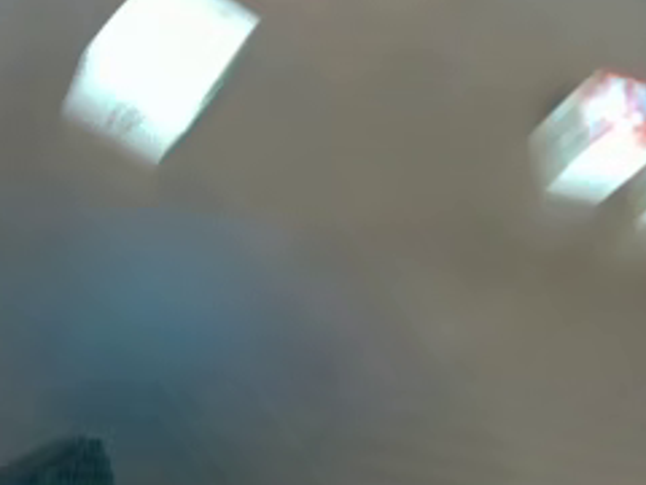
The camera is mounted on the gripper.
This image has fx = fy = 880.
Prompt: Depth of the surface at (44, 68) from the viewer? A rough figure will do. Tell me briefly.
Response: Roughly 0.27 m.

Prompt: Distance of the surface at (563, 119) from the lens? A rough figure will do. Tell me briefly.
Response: About 0.35 m.

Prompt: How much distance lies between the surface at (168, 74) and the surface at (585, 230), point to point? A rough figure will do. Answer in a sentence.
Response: I'd say 0.17 m.

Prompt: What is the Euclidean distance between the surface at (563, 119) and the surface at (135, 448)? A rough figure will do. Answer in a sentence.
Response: My estimate is 0.21 m.

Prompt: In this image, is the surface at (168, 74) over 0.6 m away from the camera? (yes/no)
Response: no

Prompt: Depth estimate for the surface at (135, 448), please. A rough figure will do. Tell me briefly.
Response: 0.23 m from the camera.

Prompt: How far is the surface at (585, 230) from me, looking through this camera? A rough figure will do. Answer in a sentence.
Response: It's about 0.33 m away.

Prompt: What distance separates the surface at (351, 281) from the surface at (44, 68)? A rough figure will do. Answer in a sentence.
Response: The distance is about 0.11 m.

